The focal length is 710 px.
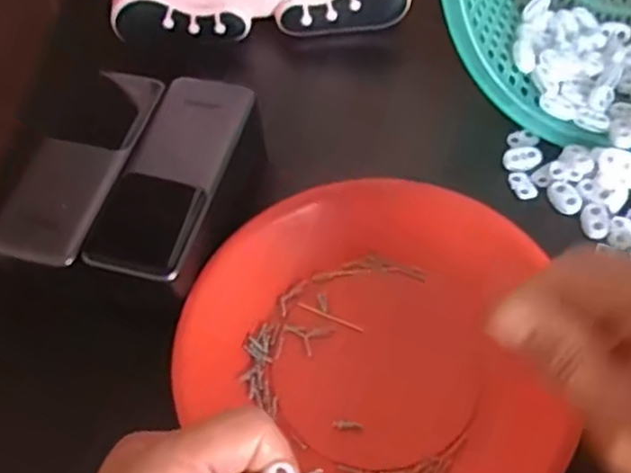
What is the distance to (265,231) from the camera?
1.273 ft

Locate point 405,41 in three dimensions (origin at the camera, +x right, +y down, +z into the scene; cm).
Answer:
(7.5, -16.2, 59.4)

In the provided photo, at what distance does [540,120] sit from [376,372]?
0.178 m

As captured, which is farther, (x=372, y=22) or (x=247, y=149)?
(x=372, y=22)

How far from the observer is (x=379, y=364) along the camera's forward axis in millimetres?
366

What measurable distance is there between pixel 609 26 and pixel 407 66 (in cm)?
18.3

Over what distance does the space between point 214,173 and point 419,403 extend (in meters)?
0.161

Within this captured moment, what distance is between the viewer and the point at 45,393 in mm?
426

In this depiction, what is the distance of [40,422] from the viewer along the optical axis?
425 mm

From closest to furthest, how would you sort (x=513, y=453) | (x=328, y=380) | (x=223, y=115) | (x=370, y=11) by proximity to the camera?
(x=513, y=453)
(x=328, y=380)
(x=223, y=115)
(x=370, y=11)

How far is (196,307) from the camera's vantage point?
0.367 meters

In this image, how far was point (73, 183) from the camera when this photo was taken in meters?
0.410

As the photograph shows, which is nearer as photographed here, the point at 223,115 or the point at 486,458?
the point at 486,458

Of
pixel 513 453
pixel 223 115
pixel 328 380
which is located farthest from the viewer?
pixel 223 115

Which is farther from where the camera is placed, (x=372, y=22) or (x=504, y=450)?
(x=372, y=22)

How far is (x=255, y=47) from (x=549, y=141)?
0.214 meters

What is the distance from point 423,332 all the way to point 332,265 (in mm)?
64

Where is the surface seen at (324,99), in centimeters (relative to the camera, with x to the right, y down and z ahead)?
(0.7, -11.3, 58.7)

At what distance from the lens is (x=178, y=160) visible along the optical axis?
0.387m

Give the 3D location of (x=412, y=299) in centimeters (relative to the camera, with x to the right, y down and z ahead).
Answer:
(5.3, 3.5, 38.4)

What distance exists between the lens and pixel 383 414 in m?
0.352

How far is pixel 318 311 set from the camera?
378 mm
